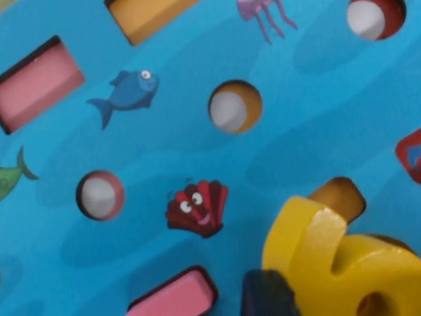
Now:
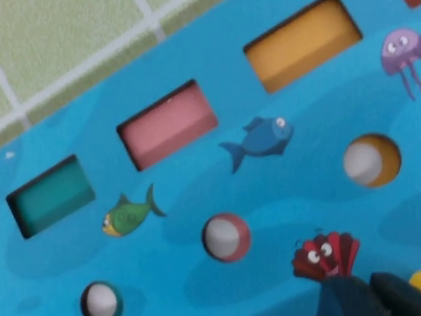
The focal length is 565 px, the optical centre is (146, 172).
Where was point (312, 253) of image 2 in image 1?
[184, 203]
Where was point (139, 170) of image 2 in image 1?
[7, 133]
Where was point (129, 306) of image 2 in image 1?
[6, 275]
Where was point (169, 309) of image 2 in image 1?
[47, 274]
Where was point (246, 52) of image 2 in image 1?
[108, 5]
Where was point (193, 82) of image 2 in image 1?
[57, 39]
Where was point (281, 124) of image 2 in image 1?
[147, 76]
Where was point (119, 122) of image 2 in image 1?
out of view
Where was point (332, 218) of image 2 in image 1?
[201, 167]
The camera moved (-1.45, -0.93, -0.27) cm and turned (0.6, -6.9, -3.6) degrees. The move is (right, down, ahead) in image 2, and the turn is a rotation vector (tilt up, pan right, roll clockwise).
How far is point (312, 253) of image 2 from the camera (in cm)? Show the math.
Match in image 1: (184, 203)
Lens distortion: small
Without the rotation = (184, 203) rotated by (-0.6, 6.9, 3.6) degrees = (251, 214)
Parallax in x = 251 - 312 = -61 px
Pixels from centre = 251 - 146 = 105 px
Depth = (focal length * move right - pixels from centre * move ahead) / parallax = (565 * (-1.45) - 105 * (-0.27)) / (-61) = (-819.25 - (-28.35)) / (-61) = -790.9 / (-61) = 13.0 cm
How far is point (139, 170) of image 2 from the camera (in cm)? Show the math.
Match in image 1: (7, 133)
Lens distortion: small
Without the rotation = (7, 133) rotated by (-0.6, 6.9, 3.6) degrees = (80, 133)
Parallax in x = 80 - 139 = -59 px
Pixels from centre = 80 - 146 = -66 px
Depth = (focal length * move right - pixels from centre * move ahead) / parallax = (565 * (-1.45) - (-66) * (-0.27)) / (-59) = (-819.25 - 17.82) / (-59) = -837.07 / (-59) = 14.2 cm
